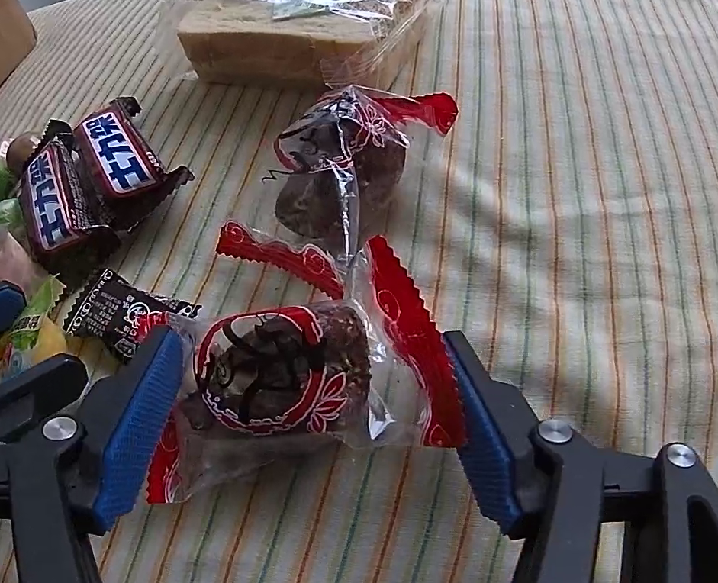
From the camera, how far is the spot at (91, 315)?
13.9 cm.
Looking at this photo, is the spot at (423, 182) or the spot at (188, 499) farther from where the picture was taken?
The spot at (423, 182).
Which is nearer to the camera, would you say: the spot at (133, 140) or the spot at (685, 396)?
The spot at (685, 396).
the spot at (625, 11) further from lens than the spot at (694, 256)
Yes.
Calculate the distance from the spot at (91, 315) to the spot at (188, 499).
6.9 cm.
